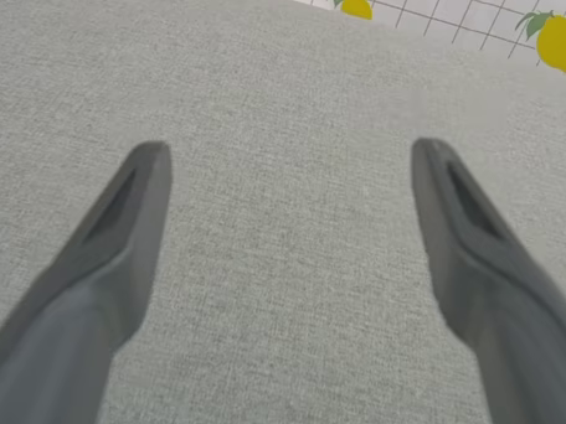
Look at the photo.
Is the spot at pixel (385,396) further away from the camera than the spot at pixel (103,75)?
nope
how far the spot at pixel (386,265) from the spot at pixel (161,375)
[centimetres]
10.5 centimeters
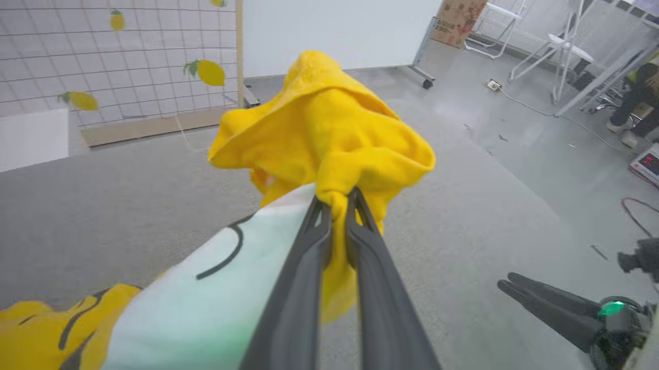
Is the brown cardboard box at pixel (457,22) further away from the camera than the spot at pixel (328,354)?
yep
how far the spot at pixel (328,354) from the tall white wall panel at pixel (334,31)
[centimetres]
120.3 centimeters
